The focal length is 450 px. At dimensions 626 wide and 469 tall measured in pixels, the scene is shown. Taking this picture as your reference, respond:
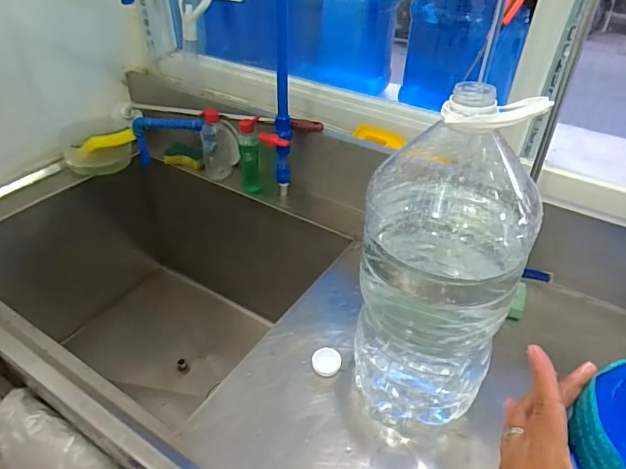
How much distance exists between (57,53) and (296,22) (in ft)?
1.800

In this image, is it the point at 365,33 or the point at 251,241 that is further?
the point at 251,241

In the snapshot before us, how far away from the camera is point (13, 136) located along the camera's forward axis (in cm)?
93.7

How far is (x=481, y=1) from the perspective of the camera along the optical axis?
85.8cm

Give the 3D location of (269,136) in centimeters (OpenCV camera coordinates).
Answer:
(-8.4, -19.0, 87.5)

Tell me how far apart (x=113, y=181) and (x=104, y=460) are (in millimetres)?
595

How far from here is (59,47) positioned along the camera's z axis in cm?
102.3

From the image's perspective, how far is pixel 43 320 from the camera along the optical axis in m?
0.991

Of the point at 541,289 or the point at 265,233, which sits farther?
the point at 265,233

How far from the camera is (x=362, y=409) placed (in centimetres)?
59.6

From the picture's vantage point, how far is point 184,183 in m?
1.242

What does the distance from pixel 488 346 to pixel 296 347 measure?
10.68 inches

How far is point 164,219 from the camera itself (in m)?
1.251

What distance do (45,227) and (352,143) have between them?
0.651 metres

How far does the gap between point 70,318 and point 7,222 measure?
32.6 centimetres

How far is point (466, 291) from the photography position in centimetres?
48.0

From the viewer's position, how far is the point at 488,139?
1.365 feet

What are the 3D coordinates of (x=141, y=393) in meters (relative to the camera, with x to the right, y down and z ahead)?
(-0.360, 0.334, 0.954)

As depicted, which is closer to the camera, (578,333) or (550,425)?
(550,425)

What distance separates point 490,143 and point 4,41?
92.0 centimetres

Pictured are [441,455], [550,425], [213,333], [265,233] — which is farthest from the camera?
[265,233]

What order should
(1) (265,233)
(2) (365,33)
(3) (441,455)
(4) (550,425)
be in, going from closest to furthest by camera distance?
(4) (550,425) < (3) (441,455) < (2) (365,33) < (1) (265,233)

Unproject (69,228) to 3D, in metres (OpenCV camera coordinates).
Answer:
(-0.541, -0.012, 1.008)
